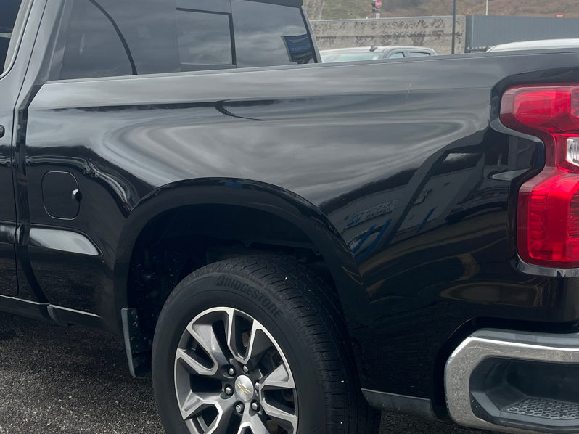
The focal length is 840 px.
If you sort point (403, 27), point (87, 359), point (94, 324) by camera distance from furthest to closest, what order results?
point (403, 27)
point (87, 359)
point (94, 324)

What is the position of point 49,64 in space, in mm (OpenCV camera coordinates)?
(-976, -621, 3383)

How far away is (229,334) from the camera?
2.76 meters

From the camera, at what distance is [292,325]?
2548 mm

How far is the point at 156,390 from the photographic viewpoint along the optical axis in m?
3.00

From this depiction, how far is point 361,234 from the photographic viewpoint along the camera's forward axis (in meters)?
2.41

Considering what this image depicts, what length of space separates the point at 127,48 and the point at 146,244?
1.02 metres

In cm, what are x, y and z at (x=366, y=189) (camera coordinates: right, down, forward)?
(22, -8, 240)

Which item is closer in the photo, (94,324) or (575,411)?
(575,411)

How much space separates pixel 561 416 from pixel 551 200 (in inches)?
22.6

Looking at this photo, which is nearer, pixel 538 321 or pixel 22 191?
pixel 538 321

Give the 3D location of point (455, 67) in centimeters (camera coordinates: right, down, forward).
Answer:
(45, -40, 229)

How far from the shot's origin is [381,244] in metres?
2.39

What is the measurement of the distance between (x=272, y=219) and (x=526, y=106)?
996mm

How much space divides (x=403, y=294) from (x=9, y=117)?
1871mm

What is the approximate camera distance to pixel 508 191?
2171 mm

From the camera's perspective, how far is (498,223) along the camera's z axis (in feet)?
7.16

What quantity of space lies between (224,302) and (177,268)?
0.62 m

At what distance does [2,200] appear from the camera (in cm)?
343

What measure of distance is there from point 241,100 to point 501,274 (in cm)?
102

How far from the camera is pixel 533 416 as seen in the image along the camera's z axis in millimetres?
2236

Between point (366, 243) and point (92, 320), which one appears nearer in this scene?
point (366, 243)

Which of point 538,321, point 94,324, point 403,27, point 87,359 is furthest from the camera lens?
point 403,27
